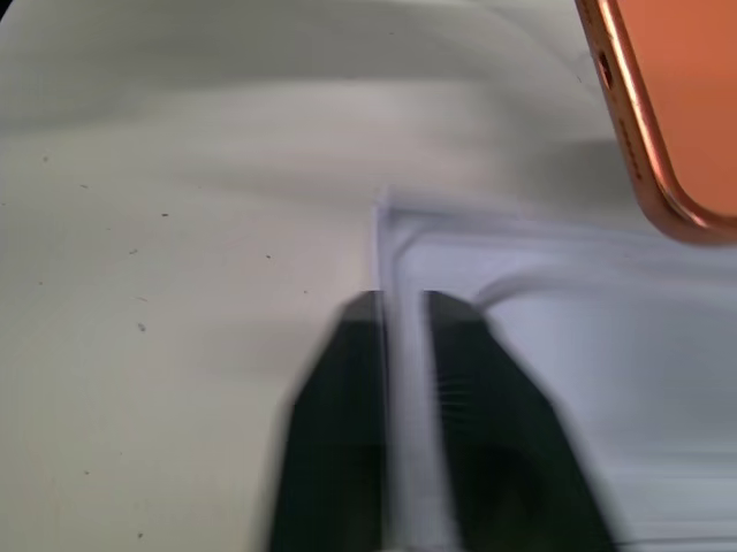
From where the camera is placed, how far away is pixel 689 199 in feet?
0.314

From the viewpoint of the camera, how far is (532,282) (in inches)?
4.69

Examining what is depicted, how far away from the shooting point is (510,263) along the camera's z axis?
0.397ft

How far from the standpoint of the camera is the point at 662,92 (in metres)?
0.101

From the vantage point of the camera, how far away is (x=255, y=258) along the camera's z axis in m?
0.135

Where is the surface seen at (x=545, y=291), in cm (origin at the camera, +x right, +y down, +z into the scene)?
(4.8, 0.4, 11.8)

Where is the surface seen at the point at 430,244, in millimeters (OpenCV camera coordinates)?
(18, -8, 121)

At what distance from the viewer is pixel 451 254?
12.0 cm

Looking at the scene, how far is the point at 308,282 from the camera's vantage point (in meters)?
0.130

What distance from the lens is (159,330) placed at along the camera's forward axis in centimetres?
11.9

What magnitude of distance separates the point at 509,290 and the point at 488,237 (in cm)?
1.7

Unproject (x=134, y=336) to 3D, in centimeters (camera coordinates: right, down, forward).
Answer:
(-6.0, 1.6, 11.8)

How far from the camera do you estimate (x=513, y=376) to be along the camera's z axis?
71 millimetres
